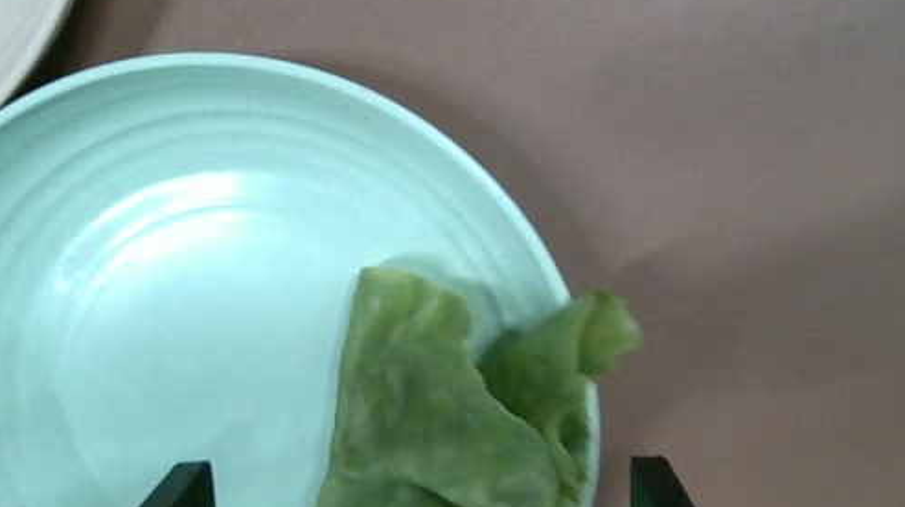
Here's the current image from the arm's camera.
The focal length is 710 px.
Input: how far left or right do the fingers have to go to be in line with the mint green plate near x=120, y=320
Output: 90 mm left
Input: Please report the left/right offset of the lettuce near x=451, y=474 from the gripper.
Output: 6 mm right
Input: What's the image-vertical offset of the mint green plate near x=120, y=320 from the gripper's line in the wrist camera?
Output: 23 mm up
